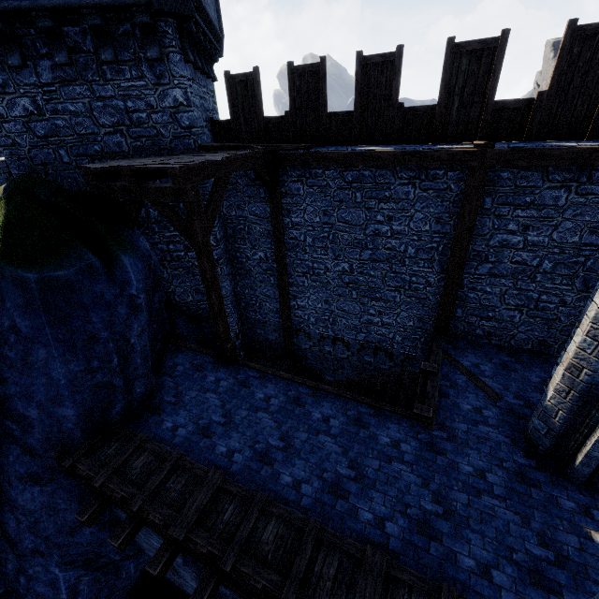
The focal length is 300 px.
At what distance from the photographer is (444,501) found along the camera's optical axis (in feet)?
16.8

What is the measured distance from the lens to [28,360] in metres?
6.16

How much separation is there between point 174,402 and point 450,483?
609cm

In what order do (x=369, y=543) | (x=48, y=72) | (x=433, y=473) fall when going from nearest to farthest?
(x=369, y=543)
(x=433, y=473)
(x=48, y=72)

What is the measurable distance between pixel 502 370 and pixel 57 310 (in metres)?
10.2

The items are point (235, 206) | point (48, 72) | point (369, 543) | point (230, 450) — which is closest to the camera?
point (369, 543)

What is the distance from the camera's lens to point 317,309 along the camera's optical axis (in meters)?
10.5

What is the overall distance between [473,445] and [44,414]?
8.89 metres

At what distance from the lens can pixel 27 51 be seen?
262 inches

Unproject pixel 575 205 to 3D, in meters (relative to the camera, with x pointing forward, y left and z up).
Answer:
(6.21, -5.72, 1.95)

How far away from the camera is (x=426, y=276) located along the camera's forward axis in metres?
8.27

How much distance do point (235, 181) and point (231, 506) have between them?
8436 millimetres

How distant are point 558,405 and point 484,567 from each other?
9.30 feet

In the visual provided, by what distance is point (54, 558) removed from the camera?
7090 mm

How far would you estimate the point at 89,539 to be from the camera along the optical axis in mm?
6984

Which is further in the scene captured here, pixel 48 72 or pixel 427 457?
pixel 48 72

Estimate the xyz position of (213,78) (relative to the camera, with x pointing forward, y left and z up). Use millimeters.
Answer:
(10602, 3031, 7835)

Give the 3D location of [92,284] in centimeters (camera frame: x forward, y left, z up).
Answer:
(627, 434, 30)

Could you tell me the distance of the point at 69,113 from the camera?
7301mm

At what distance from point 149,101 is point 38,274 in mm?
4806

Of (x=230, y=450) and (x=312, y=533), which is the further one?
(x=230, y=450)

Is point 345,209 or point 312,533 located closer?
point 312,533

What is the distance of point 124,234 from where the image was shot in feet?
23.3
